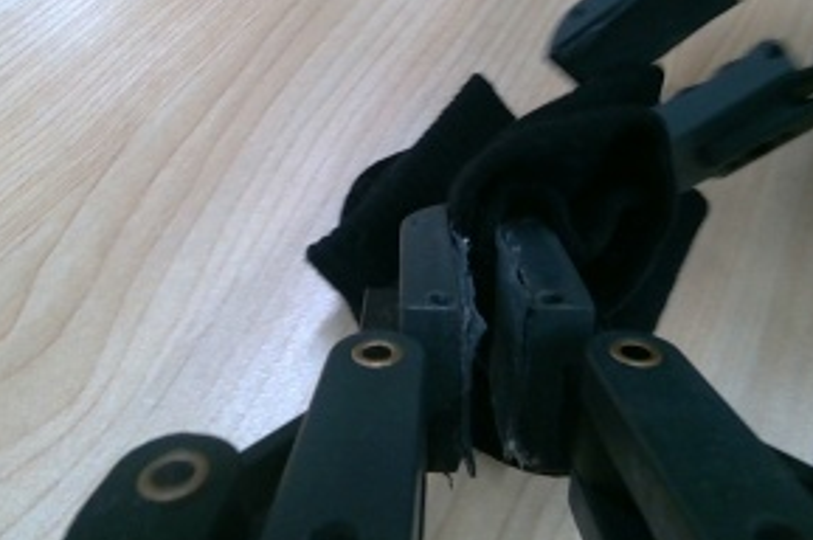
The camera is 0.15 m above the work surface.
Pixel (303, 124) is 0.00 m above the work surface.
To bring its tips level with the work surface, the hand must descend 0.05 m.
